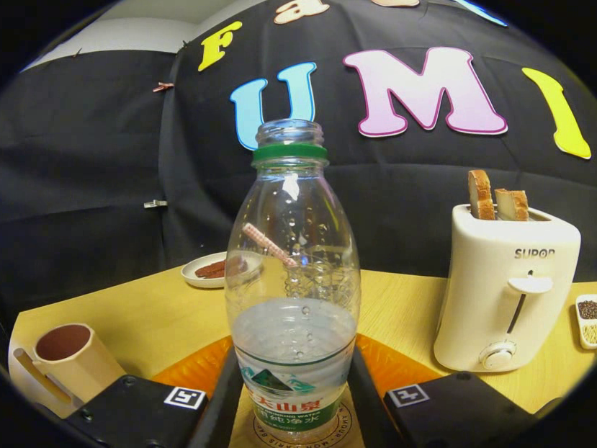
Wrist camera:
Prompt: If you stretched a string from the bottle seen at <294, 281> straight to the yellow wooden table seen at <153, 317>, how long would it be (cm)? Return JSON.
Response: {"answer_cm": 40.1}

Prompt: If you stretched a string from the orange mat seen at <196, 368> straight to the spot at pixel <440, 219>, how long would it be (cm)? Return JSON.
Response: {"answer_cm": 48.4}

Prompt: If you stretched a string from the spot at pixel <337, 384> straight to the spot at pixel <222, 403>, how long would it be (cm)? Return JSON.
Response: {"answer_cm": 5.9}

